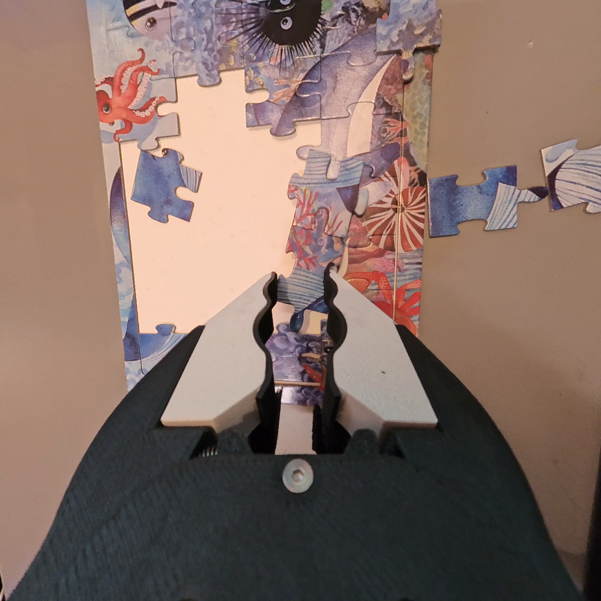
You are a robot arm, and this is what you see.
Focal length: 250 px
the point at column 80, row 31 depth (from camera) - 169 mm.
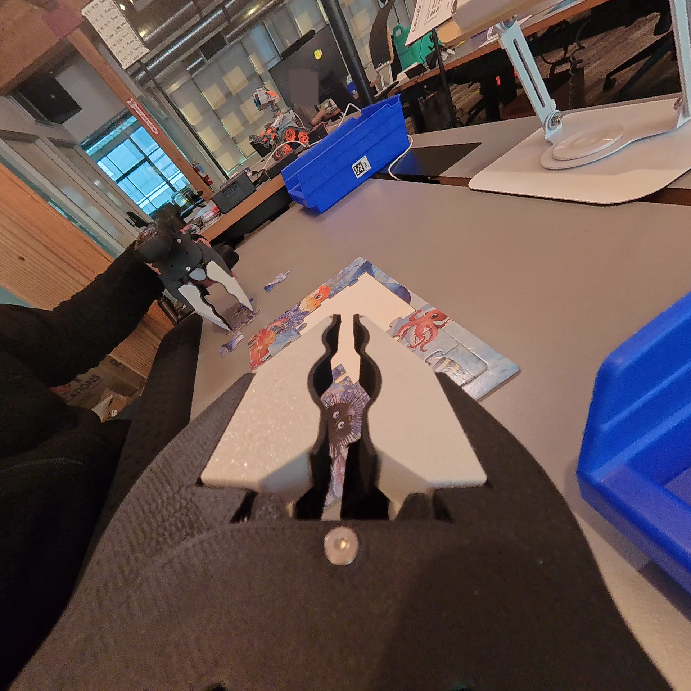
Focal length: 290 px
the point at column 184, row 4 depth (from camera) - 4503 mm.
